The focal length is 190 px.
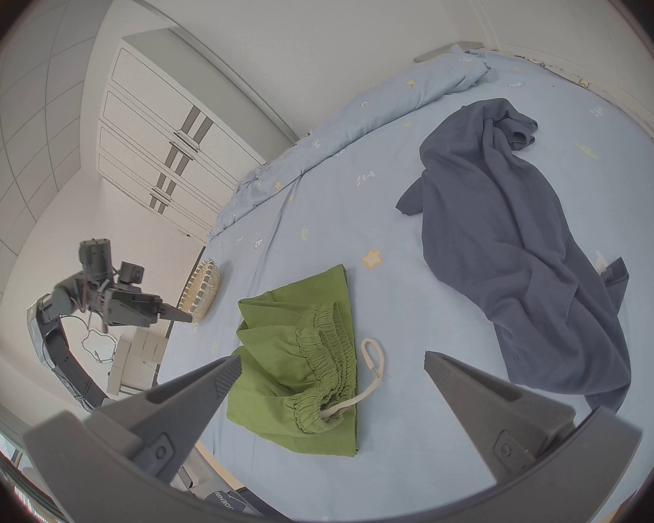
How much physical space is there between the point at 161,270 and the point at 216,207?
1815 mm

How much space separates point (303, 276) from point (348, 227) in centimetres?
13.6

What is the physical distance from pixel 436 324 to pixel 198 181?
190.3cm

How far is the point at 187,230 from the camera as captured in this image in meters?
2.01

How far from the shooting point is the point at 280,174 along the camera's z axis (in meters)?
0.78

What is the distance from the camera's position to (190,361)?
1.788ft

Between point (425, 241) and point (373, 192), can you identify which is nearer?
point (425, 241)

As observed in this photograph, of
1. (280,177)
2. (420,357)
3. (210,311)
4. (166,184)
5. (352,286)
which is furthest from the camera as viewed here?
(166,184)

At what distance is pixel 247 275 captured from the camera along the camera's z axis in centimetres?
56.3

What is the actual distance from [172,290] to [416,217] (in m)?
3.59

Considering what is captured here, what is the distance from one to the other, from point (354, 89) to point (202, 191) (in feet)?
5.03

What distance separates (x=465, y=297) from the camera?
0.19 m

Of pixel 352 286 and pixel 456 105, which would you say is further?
pixel 456 105

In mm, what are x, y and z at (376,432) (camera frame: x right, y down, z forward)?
(57, 196, 172)

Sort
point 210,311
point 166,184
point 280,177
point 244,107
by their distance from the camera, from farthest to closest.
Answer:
point 166,184 → point 244,107 → point 280,177 → point 210,311

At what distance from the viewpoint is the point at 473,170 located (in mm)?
223

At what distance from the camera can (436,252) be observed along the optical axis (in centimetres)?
23.2

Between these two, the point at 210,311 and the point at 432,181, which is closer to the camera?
the point at 432,181

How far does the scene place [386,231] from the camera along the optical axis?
319 mm

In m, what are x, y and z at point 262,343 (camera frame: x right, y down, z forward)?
(-0.088, 0.113, 0.246)

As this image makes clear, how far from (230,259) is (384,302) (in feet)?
2.21

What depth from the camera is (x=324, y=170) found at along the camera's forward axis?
61.1 cm

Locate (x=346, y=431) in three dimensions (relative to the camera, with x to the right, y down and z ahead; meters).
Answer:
(0.023, 0.196, 0.177)
